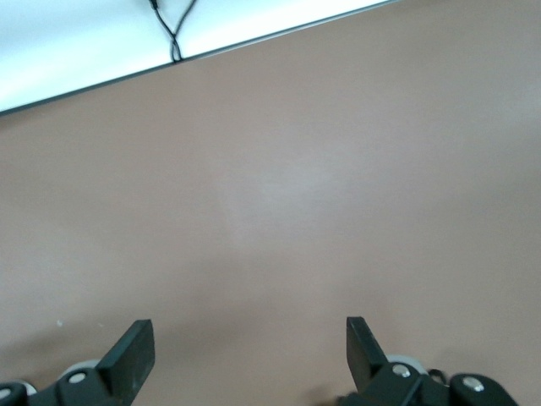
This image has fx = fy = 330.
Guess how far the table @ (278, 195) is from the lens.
57.0 centimetres
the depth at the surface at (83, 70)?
54.8 centimetres
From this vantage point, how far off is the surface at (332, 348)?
57.0 centimetres
